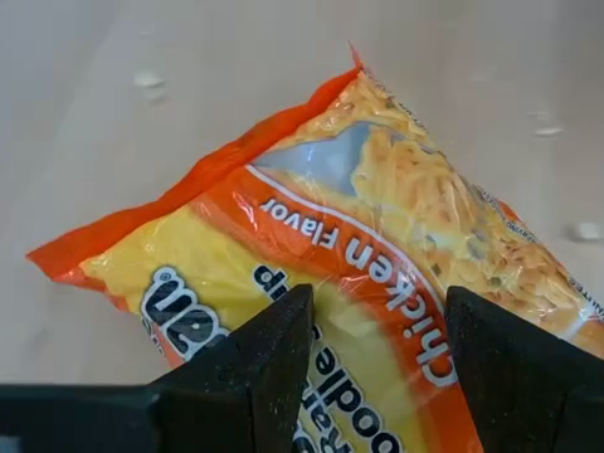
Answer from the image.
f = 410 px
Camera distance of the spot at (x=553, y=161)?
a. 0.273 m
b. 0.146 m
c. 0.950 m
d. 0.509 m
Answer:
b.
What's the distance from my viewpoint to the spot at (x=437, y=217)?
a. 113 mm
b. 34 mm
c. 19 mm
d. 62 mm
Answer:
a.
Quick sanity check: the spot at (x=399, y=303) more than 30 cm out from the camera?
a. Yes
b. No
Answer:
b.
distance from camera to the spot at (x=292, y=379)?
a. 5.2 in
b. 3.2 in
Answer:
b.
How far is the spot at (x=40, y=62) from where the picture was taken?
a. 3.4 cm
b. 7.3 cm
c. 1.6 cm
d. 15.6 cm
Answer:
d.
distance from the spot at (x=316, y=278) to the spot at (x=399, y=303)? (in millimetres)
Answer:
23 mm.
